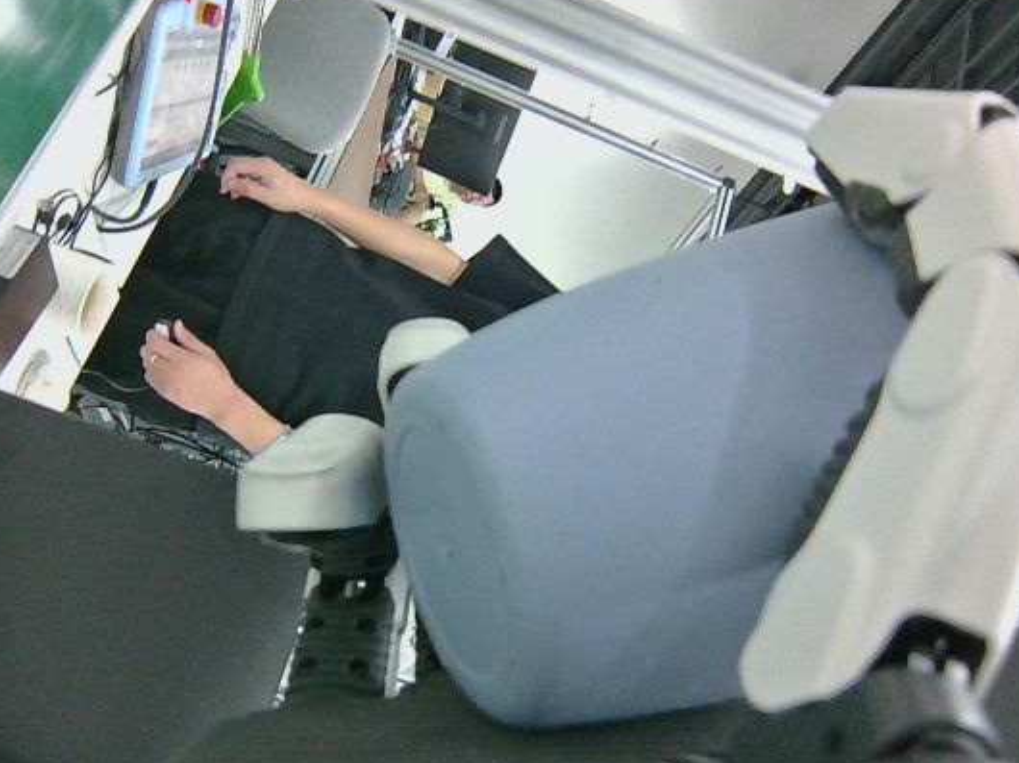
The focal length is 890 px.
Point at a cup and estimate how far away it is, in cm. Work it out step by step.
Location: (646, 531)
Endpoints: (599, 282), (738, 681)
Span in the image = √((738 − 599)² + (681 − 282)²) = 423 px
True span ≈ 5.1 cm
Depth = focal length × true span ÷ span in the image = 890 × 5.1 ÷ 423 = 10.7 cm
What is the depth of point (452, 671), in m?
0.11
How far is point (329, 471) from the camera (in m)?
0.14
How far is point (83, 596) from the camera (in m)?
0.56
